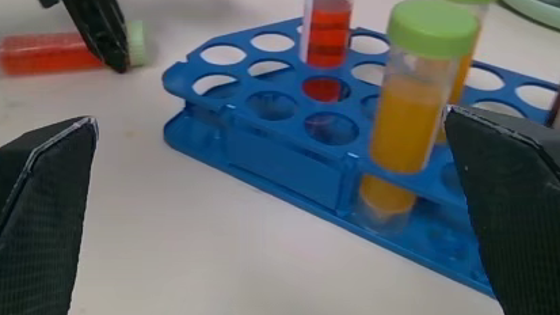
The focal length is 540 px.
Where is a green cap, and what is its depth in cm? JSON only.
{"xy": [435, 29], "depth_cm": 20.3}
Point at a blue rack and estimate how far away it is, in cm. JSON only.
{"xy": [248, 122], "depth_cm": 27.3}
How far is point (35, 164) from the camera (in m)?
0.074
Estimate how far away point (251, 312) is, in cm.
23.1
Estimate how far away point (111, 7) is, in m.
0.355
